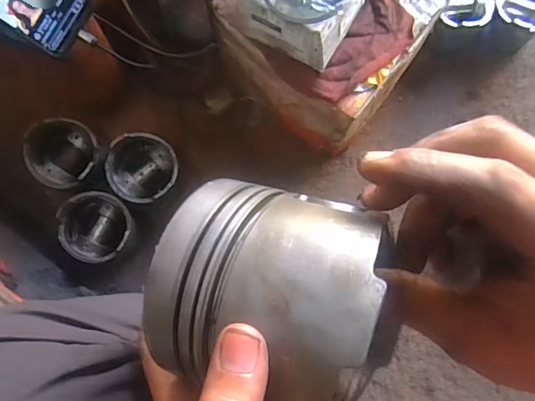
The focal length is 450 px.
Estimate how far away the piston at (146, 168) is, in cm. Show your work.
Opposite edges: (104, 168), (178, 168)
Physical size ~ 10.5 cm
Size in pixels = 178 - 104 = 74 px
Distance = focal length * physical size / size in pixels = 450 * 10.5 / 74 = 63.9 cm
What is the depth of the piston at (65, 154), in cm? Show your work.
Opposite edges: (23, 154), (99, 154)
Physical size ~ 10.4 cm
Size in pixels = 99 - 23 = 76 px
Distance = focal length * physical size / size in pixels = 450 * 10.4 / 76 = 61.6 cm
